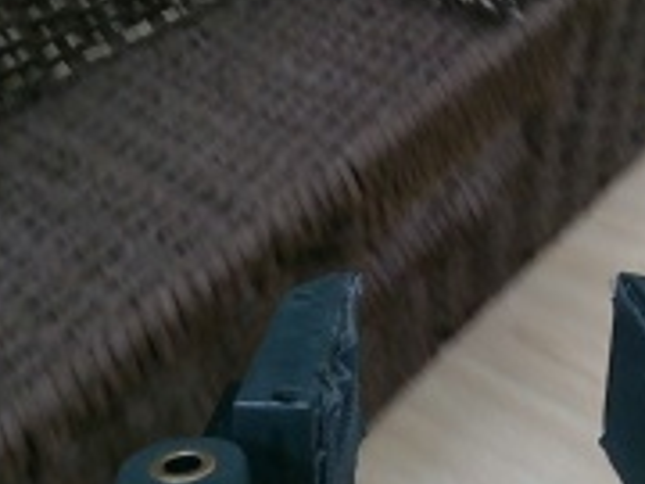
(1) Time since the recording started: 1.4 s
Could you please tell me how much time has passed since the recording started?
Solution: 1.4 seconds have passed since the recording started.
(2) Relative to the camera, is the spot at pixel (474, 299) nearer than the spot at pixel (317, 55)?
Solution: Yes
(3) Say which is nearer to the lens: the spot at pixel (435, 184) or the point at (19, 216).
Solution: spot at pixel (435, 184)
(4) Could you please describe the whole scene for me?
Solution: A dark brown woven object, which looks like part of a basket or woven furniture, runs diagonally across the view and is somewhat blurry. Below it on the right is a pale surface with a light wood look. Two dark blue gripper jaws reach in from the bottom and right edges.
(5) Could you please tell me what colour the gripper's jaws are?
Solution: Dark teal blue
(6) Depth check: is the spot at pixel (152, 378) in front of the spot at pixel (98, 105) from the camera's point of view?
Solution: Yes
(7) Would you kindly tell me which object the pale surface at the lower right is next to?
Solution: The woven object
